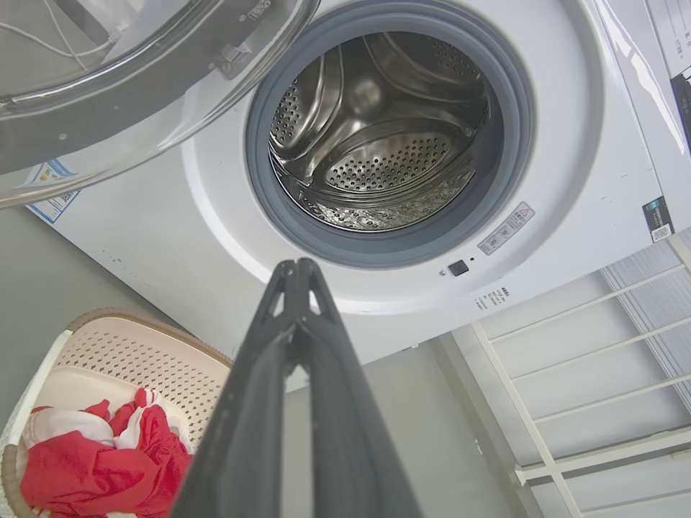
Q: Which sits further from the lens, the point at <612, 461> or the point at <437, 255>?
A: point at <612, 461>
Q: Estimate how far from the lens the point at <430, 360> is. In feet, please. A rough figure will do.
A: 6
Q: Need to know the nearer one: the point at <65, 493> or the point at <89, 363>.
A: point at <65, 493>
Q: The point at <546, 453> closer than 2.5 feet to the lens? Write 1 for yes and 0 for no.
A: 0
Q: What's the straight distance from the point at <546, 453> over to the point at <437, 255> (feet)? A rough figure will do.
A: 6
Q: Please tell me the depth of the point at <464, 372> as seen from the camera. In feet, please. A rough figure will do.
A: 6
